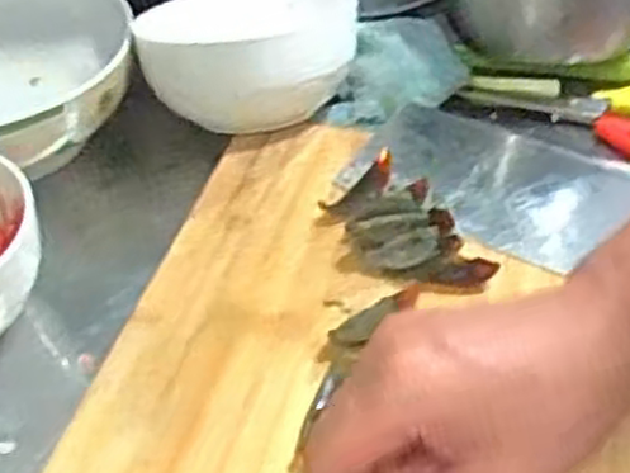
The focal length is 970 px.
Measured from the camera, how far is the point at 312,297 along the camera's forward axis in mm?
534

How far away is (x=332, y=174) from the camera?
61.2 centimetres

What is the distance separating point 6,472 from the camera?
0.601 metres

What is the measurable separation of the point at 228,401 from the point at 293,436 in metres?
0.041

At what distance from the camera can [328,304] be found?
0.527 m

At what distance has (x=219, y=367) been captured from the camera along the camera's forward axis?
49.7cm

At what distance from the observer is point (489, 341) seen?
330 millimetres

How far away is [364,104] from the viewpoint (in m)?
0.674

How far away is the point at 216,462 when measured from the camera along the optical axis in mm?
456

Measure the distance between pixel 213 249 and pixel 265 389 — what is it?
0.112 m

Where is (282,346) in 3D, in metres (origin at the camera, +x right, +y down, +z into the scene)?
(-0.017, 0.058, 0.506)

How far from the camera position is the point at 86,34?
74.4 centimetres

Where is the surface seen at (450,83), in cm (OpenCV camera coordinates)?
(9.7, -10.8, 70.0)

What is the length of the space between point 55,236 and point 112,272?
0.045 m

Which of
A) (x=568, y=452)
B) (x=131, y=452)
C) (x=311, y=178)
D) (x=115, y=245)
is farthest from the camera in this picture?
(x=115, y=245)

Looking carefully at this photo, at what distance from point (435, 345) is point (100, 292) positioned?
0.382m

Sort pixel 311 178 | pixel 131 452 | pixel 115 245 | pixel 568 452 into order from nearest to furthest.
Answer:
pixel 568 452 < pixel 131 452 < pixel 311 178 < pixel 115 245

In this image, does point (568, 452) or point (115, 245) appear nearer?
point (568, 452)

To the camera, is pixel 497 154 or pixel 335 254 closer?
pixel 335 254

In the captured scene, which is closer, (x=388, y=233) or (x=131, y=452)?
(x=131, y=452)

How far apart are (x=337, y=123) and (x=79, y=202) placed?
0.595 feet

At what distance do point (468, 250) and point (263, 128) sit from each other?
0.167 metres

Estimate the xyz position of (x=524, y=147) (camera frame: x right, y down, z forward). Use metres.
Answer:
(0.139, -0.058, 0.648)
